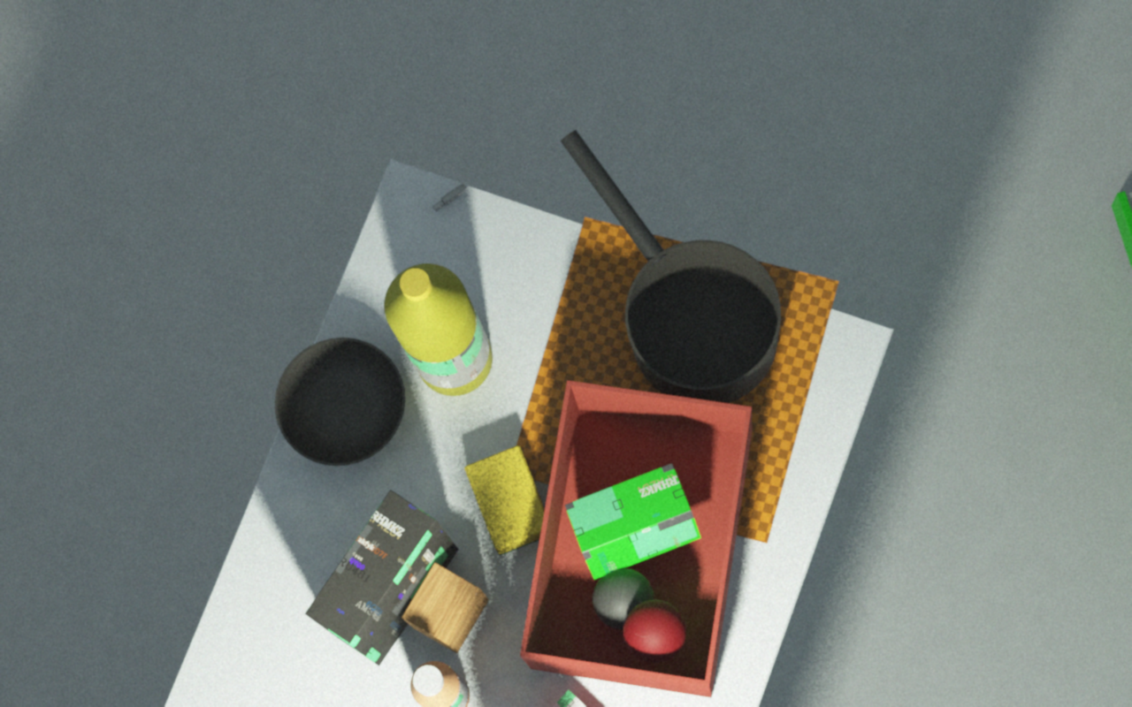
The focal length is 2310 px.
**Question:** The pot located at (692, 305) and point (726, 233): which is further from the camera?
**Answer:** Point (726, 233) is further away.

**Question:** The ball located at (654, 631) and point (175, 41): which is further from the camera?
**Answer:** Point (175, 41) is further away.

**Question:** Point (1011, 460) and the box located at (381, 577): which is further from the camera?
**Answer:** Point (1011, 460) is further away.

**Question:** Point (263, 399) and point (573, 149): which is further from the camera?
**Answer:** Point (263, 399) is further away.

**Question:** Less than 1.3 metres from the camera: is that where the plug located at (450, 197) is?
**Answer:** nope

